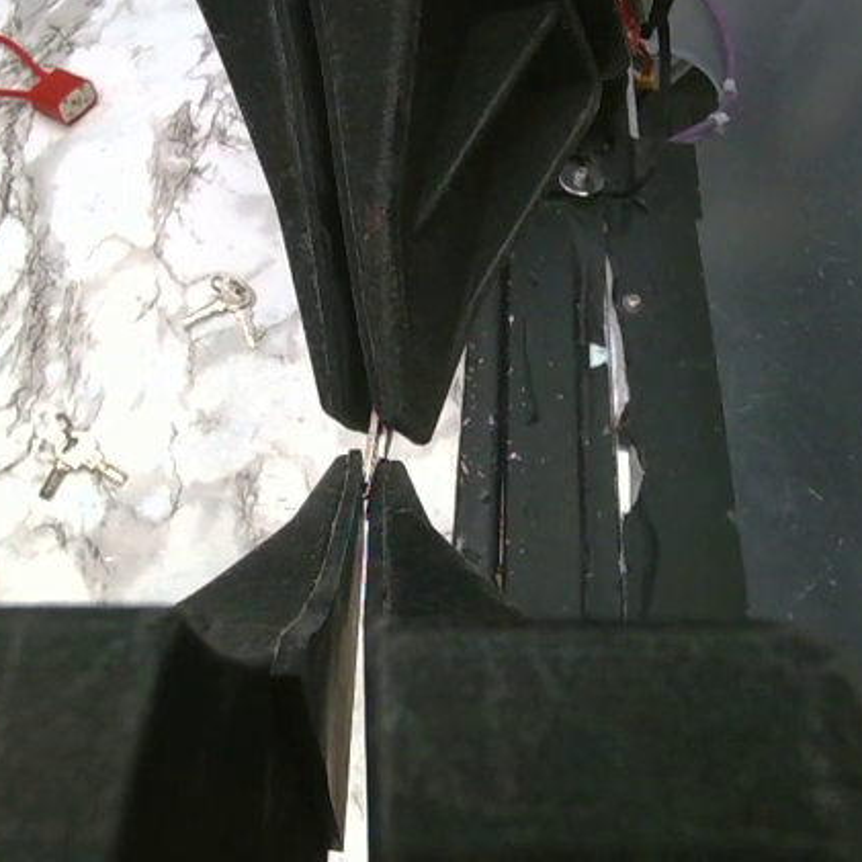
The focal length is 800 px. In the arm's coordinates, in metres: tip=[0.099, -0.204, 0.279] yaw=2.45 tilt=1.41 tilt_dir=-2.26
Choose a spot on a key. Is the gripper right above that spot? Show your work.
Key: pixel (375, 435)
Going straight down, the gripper lands at: (393, 705)
Error right in the picture ≈ 0.001 m
Error up in the picture ≈ 0.005 m
Picture right, in the arm's axes = (cos(yaw), sin(yaw)) = (cos(2.45), sin(2.45)) = (-0.770, 0.638)
Picture up, in the arm's axes = (-sin(yaw), cos(yaw)) = (-0.638, -0.770)
Move = error right × picture right + error up × picture up = 0.001 × (-0.770, 0.638) + 0.005 × (-0.638, -0.770) = (-0.004, -0.003) m
Goal = tip + move = (0.099, -0.204) + (-0.004, -0.003) = (0.095, -0.207) m
Distance to move = √((-0.004)² + (-0.003)²) = 0.005 m
Lined up (within 0.02 m)? 0.005 < 0.02, so yes
